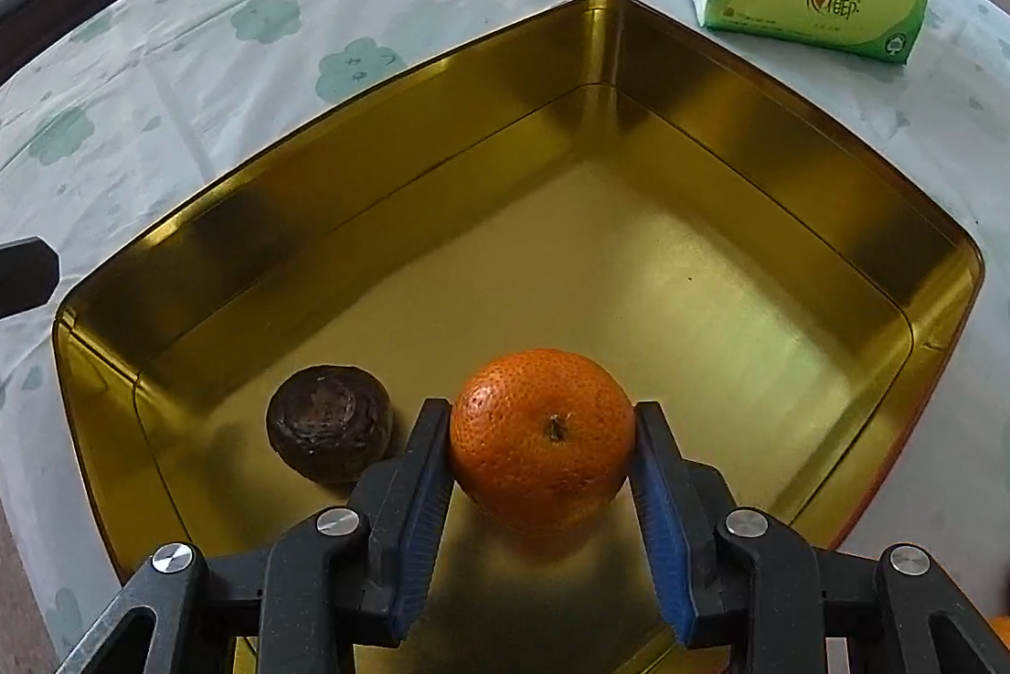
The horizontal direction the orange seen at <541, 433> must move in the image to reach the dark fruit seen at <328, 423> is left.
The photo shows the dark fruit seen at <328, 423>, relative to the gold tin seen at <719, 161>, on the left.
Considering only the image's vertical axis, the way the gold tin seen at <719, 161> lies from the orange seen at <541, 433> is up.
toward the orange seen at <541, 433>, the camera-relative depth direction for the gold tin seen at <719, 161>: closer
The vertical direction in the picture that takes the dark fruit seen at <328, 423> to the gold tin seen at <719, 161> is up.
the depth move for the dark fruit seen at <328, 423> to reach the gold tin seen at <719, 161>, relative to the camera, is farther
